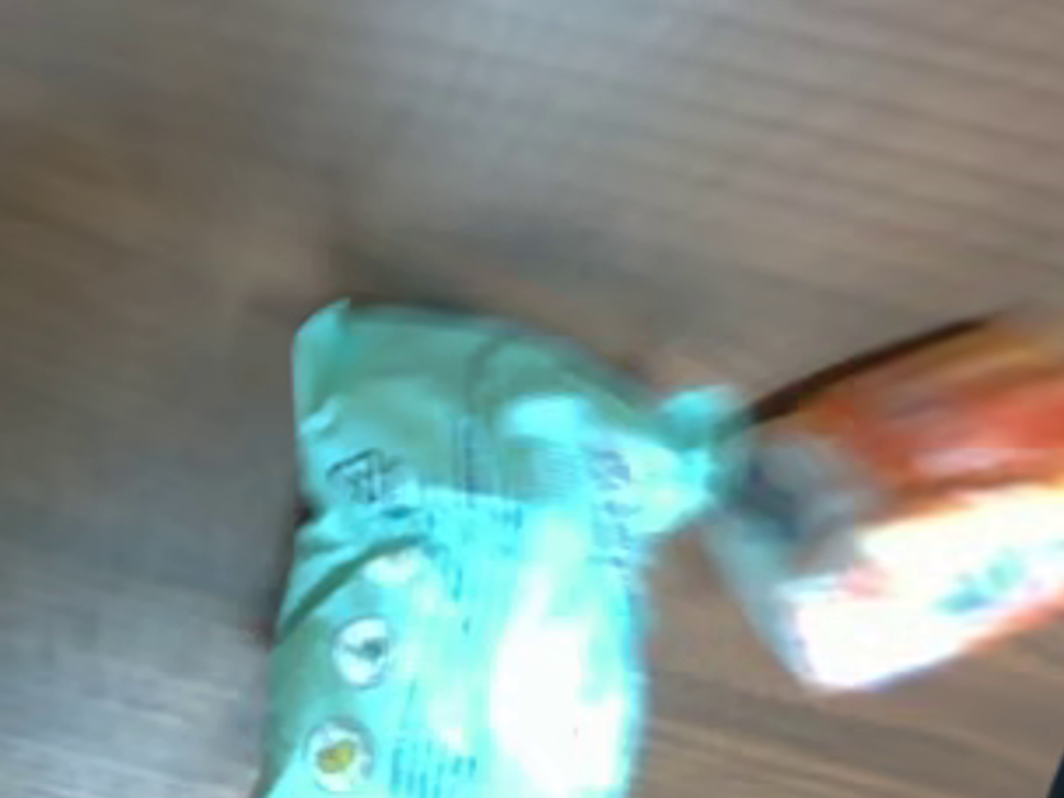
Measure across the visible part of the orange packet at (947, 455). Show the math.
Actual size: about 6.3 cm
Edges: (901, 344), (1022, 631)
Apparent size = sqrt((1022 - 901)^2 + (631 - 344)^2) = 311 px
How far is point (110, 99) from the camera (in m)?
0.205
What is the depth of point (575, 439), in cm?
19.5
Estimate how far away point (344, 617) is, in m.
0.193
